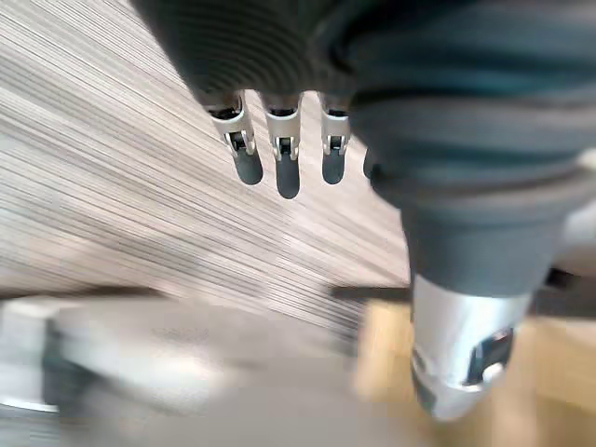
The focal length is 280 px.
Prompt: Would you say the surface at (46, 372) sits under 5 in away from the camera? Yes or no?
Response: no

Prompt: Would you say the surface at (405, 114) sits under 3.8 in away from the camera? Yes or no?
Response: yes

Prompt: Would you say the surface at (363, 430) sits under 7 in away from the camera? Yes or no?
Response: no

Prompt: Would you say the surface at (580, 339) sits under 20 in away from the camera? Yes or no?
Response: yes

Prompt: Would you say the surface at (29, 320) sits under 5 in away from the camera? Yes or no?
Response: no

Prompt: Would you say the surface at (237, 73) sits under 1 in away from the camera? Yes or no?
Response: no

